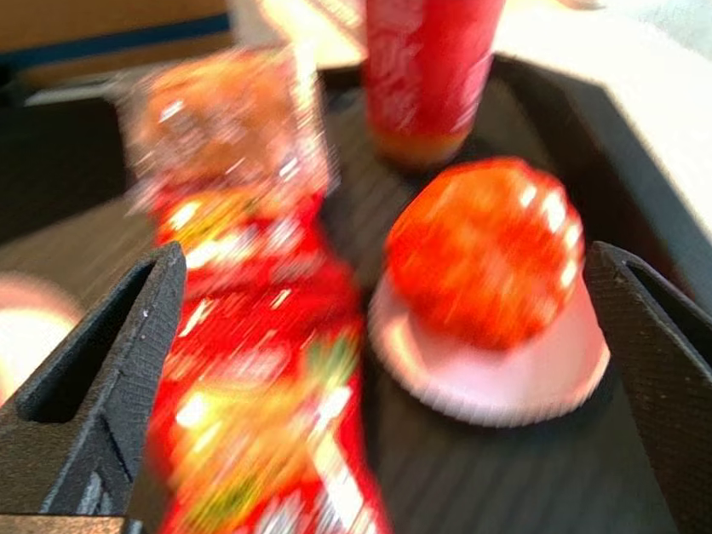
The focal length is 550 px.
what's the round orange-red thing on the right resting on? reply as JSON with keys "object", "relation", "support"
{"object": "round orange-red thing", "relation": "on", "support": "pale pinkish-white dish"}
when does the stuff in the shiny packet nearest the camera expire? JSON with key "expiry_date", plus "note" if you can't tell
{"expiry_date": null, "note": "can't tell, the packet is too blurry and no date is readable"}
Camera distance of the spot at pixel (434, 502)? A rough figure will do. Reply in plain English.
The depth is 22 centimetres.
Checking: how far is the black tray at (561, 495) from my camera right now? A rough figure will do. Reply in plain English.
Close to 22 centimetres.
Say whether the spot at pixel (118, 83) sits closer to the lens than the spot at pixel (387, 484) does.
nope
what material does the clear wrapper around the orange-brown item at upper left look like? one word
plastic
